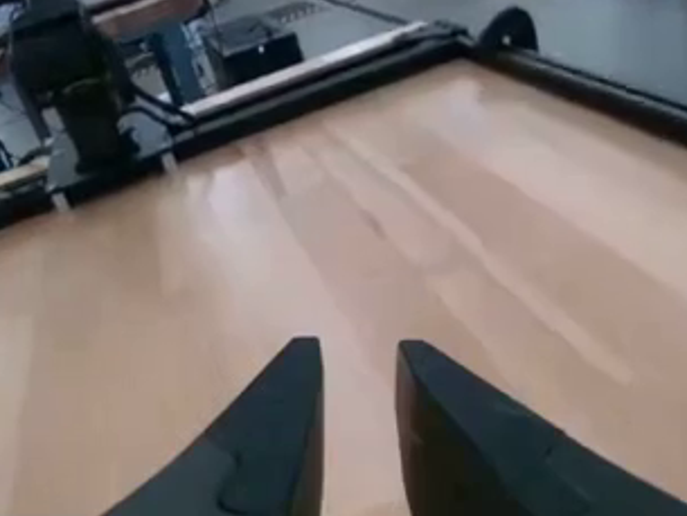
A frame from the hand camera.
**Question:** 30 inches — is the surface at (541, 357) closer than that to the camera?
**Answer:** Yep

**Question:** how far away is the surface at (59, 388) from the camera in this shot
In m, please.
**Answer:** 0.413 metres from the camera.

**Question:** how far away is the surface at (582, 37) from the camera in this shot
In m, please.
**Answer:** About 3.860 metres.

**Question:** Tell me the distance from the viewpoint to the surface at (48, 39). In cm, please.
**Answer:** I'd say 61.0 centimetres.

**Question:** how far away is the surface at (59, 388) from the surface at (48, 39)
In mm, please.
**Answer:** They're about 342 millimetres apart.

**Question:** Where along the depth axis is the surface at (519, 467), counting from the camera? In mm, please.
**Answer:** Somewhere near 69 millimetres.

